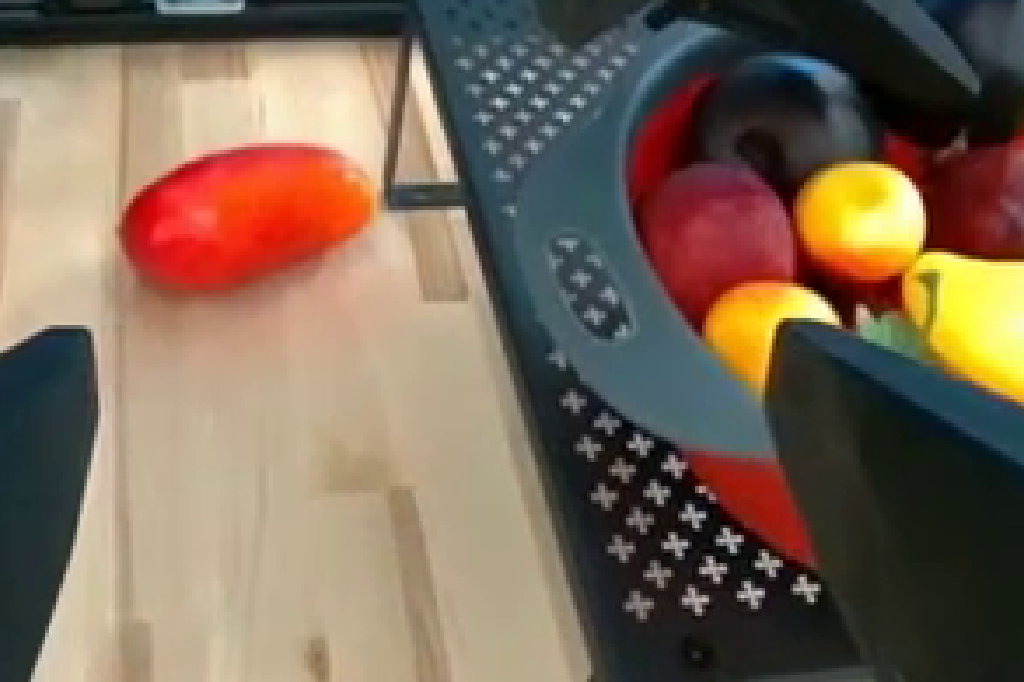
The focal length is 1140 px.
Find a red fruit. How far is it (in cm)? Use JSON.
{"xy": [711, 218], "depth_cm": 28.1}
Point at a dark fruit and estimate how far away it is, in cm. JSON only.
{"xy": [788, 124], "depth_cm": 31.0}
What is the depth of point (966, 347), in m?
0.259
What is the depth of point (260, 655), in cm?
41.6
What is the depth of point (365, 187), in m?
0.546
